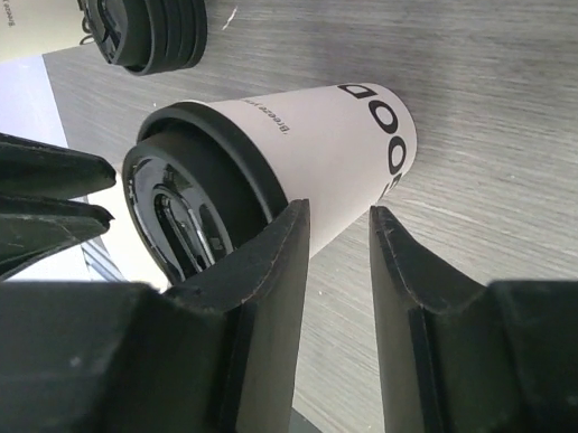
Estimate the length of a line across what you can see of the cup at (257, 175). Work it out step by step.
Real size ≈ 13.8 cm
Edges: (128, 202), (415, 144)
Apparent size = √((415 − 128)² + (202 − 144)²) = 293 px
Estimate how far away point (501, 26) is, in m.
0.19
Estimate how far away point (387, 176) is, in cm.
21.1
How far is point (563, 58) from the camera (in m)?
0.18
